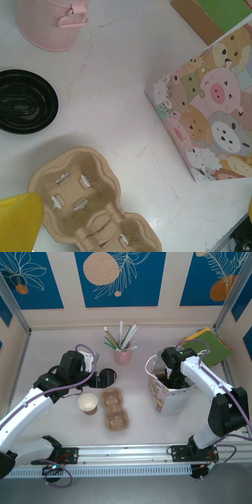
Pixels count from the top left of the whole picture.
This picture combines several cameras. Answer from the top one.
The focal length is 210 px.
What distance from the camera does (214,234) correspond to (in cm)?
38.8

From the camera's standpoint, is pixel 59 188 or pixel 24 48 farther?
pixel 24 48

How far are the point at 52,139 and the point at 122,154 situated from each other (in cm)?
11.2

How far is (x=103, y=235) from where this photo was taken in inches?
10.24

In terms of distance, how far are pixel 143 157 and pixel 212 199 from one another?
181 millimetres

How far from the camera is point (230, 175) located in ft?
1.05

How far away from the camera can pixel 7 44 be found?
0.32 m

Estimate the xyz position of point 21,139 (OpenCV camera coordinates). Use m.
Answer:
(-0.142, 0.018, 0.292)

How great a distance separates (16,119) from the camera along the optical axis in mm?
286

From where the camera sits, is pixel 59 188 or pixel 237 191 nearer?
pixel 59 188

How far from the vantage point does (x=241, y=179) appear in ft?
1.51

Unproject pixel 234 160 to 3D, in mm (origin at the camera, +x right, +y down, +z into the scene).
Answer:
(162, 51, 295)

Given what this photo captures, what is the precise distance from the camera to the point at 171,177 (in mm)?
380

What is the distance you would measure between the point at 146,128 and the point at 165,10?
31.6cm

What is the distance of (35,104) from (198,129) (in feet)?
0.81

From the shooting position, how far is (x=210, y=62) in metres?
0.26

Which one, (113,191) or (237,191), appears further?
(237,191)
